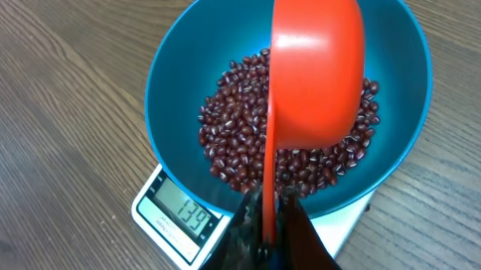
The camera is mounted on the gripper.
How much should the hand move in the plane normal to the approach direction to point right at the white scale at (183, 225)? Shift 7.4 cm left and 12.7 cm down.
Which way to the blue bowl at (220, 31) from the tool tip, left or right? Looks like left.
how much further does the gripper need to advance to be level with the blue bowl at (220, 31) 16.9 cm or so.
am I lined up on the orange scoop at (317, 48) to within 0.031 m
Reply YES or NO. NO
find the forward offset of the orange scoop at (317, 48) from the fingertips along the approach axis Something like 1.9 cm.
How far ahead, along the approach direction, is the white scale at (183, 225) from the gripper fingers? Roughly 10.9 cm ahead of the tips.
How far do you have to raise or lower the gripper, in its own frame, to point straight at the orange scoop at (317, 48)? The gripper should go 4.3 cm up.
